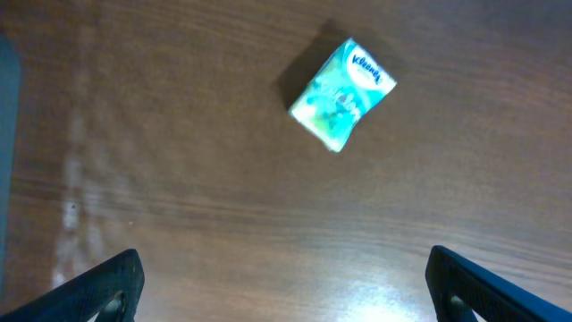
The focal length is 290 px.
(1) Test item: indicate whether the green packet @ (350, 85) is located left or right of the gripper.
Solution: right
(2) Distance the end effector must still advance to draw level with the green packet @ (350, 85)? A rough figure will do.
Solution: about 16 centimeters
